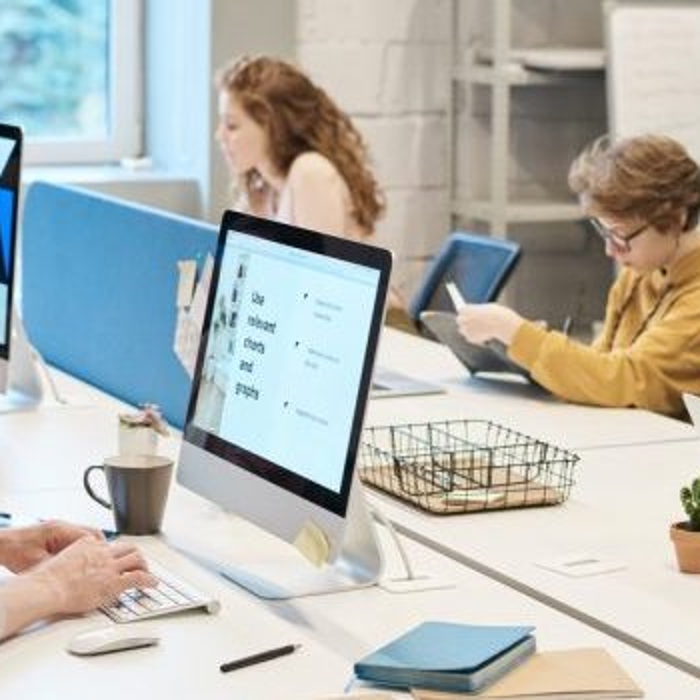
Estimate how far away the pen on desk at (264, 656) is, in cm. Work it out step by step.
Edges: (219, 670), (300, 646)
Actual span ~ 8.3 cm
Span in the image = sqrt((300 - 219)**2 + (670 - 646)**2) = 84 px
Focal length ~ 2120 px
Depth = focal length * actual span / span in the image = 2120 * 8.3 / 84 = 209.5 cm
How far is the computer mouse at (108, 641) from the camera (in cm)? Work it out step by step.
Edges: (67, 647), (154, 633)
Actual span ~ 8.8 cm
Span in the image = sqrt((154 - 67)**2 + (647 - 633)**2) = 88 px
Depth = focal length * actual span / span in the image = 2120 * 8.8 / 88 = 212.0 cm
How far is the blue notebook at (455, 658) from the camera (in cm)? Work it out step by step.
Edges: (361, 658), (519, 664)
Actual span ~ 15.0 cm
Span in the image = sqrt((519 - 361)**2 + (664 - 658)**2) = 158 px
Depth = focal length * actual span / span in the image = 2120 * 15.0 / 158 = 201.3 cm
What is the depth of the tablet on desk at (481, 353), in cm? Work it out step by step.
Edges: (420, 313), (527, 380)
Actual span ~ 21.8 cm
Span in the image = sqrt((527 - 420)**2 + (380 - 313)**2) = 126 px
Depth = focal length * actual span / span in the image = 2120 * 21.8 / 126 = 366.8 cm
